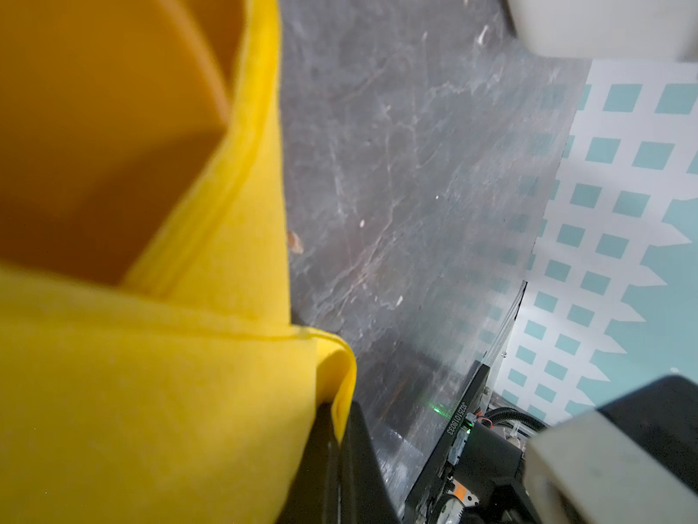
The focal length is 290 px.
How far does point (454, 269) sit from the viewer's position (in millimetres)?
164

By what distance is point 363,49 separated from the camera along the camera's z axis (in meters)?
0.061

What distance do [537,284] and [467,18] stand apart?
1.752 feet

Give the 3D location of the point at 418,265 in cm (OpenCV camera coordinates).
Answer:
(2.9, 0.1, 12.2)

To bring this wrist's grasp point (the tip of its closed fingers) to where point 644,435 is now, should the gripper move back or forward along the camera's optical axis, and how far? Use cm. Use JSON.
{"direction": "back", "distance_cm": 2.5}

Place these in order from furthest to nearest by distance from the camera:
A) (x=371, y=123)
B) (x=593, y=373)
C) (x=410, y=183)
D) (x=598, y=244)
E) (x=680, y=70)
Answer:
(x=593, y=373)
(x=598, y=244)
(x=680, y=70)
(x=410, y=183)
(x=371, y=123)

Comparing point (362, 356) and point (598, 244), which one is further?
point (598, 244)

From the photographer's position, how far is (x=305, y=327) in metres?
0.076

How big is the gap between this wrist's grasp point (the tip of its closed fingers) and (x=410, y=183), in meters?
0.076

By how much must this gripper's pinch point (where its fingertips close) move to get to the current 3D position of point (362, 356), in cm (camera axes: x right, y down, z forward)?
(0.9, -1.6, 1.2)

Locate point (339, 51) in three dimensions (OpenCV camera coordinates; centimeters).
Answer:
(-0.2, -3.9, 5.6)

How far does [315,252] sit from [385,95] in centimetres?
4.0

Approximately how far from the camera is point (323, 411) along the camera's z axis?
0.289 ft

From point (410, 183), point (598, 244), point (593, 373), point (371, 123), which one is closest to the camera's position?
point (371, 123)

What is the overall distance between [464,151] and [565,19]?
4.7cm

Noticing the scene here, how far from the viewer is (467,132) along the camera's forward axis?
0.120m

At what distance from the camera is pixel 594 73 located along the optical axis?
0.386m

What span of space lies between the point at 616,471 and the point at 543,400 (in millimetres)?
653

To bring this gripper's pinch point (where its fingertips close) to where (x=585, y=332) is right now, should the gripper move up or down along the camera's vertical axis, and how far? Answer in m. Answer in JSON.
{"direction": "down", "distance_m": 0.060}

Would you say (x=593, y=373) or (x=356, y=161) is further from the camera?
(x=593, y=373)

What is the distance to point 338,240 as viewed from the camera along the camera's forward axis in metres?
0.075

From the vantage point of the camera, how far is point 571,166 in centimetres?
43.6

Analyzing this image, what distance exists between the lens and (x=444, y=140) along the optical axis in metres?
0.105

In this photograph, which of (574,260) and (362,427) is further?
(574,260)

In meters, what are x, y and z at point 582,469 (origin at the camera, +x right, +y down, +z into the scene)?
(0.052, 0.044, 0.069)

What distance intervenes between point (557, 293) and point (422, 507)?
398 mm

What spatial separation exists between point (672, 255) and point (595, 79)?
0.240 metres
